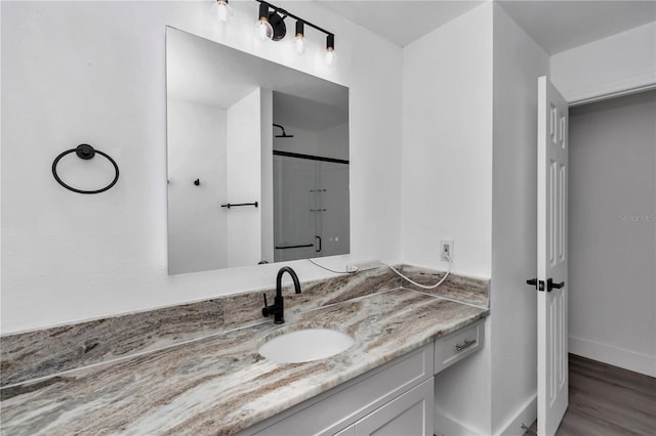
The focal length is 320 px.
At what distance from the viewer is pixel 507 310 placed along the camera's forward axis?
175 centimetres

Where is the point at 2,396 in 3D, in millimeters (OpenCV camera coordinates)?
(-864, 475, 838)

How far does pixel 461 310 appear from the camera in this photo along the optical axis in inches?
62.4

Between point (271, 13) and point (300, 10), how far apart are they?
237 mm

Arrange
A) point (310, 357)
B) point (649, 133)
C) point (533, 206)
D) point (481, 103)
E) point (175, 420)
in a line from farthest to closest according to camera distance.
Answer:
point (649, 133), point (533, 206), point (481, 103), point (310, 357), point (175, 420)

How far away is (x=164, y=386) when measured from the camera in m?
0.89

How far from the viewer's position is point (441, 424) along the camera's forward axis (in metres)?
1.83

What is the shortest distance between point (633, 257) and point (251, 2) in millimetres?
3258

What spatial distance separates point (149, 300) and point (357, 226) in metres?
1.08

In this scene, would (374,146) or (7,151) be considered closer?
(7,151)

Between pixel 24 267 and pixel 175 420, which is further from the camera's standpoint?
pixel 24 267

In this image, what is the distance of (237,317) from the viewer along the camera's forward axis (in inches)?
51.7

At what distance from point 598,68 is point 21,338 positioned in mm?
3111

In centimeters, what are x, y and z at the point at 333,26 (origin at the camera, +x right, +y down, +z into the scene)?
(3, -102, 168)

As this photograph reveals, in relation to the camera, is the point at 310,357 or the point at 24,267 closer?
the point at 24,267

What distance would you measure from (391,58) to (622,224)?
2344mm

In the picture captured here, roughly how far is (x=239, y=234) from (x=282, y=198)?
282 mm

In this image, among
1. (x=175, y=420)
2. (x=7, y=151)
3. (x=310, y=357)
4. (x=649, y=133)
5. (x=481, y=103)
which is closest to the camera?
(x=175, y=420)

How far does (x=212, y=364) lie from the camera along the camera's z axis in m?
1.01

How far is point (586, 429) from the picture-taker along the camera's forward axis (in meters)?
1.84

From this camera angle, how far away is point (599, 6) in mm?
1659

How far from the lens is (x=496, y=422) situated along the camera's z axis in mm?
1666

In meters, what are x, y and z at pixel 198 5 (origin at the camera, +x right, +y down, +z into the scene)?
(-0.51, -0.83, 1.24)
